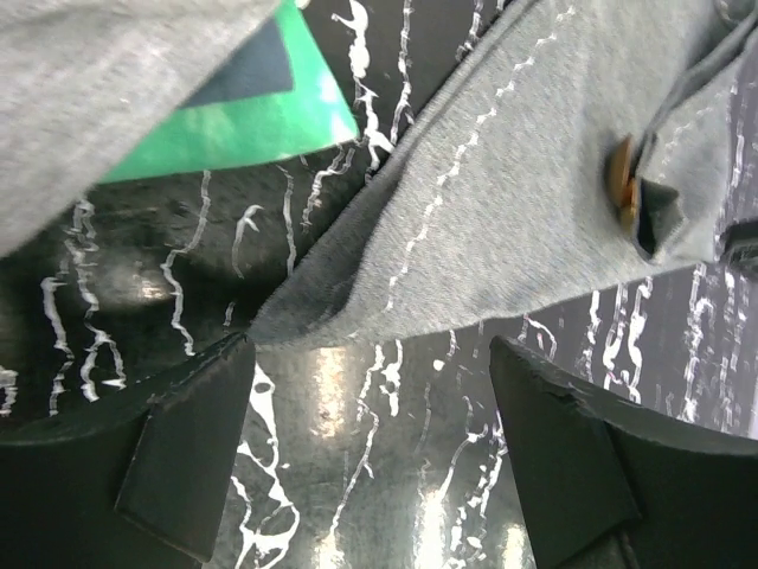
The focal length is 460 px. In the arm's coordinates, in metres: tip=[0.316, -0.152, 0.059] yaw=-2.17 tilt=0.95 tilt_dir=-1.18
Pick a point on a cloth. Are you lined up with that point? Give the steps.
Cloth: at (495, 172)
Where the gripper would land if lowered vertically: (337, 336)
Gap right in the image ≈ 0.117 m
Gap up in the image ≈ 0.071 m
Image right, in the arm's axes = (cos(yaw), sin(yaw)) = (cos(-2.17), sin(-2.17)) = (-0.564, -0.826)
Image up, in the arm's axes = (-sin(yaw), cos(yaw)) = (0.826, -0.564)
Move = gap right × image right + gap up × image up = 0.117 × (-0.564, -0.826) + 0.071 × (0.826, -0.564) = (-0.007, -0.137) m
Target = tip + move = (0.316, -0.152) + (-0.007, -0.137) = (0.309, -0.289) m
Length of the move = √((-0.007)² + (-0.137)²) = 0.137 m
Lined up (within 0.02 m)? 0.137 ≥ 0.02, so no
